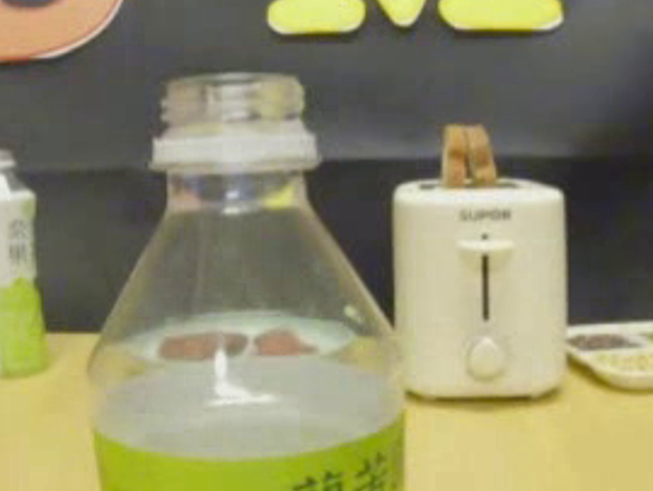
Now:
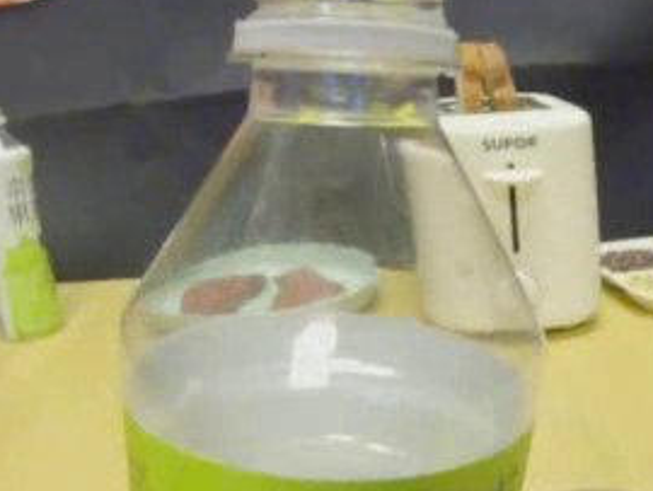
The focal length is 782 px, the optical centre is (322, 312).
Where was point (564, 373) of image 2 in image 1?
[524, 434]
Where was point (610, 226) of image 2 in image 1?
[580, 306]
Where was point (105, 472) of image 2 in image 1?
out of view
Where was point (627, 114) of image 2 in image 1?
[606, 208]
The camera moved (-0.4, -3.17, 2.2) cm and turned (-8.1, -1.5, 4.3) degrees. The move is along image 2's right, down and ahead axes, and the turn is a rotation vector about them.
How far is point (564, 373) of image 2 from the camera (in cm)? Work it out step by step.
In image 1: (524, 434)
Lens distortion: too large to triangulate
Depth ~ 43.6 cm
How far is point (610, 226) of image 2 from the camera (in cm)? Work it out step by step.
In image 1: (580, 306)
Lens distortion: too large to triangulate
Depth ~ 79.3 cm
